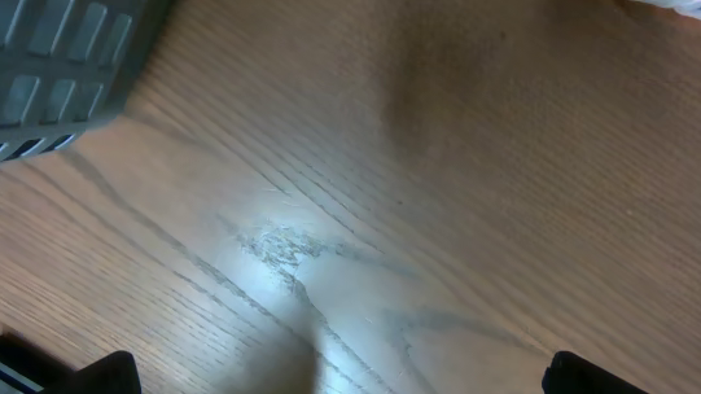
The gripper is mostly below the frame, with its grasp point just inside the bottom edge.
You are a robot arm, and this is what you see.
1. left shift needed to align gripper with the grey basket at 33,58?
yes
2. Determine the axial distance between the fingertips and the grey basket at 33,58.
Along the tool axis, the grey basket at 33,58 sits beyond the tool tip by 9.9 cm.
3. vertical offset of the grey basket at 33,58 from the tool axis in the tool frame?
In the tool frame, the vertical correction needed to align with the grey basket at 33,58 is 6.1 cm up.
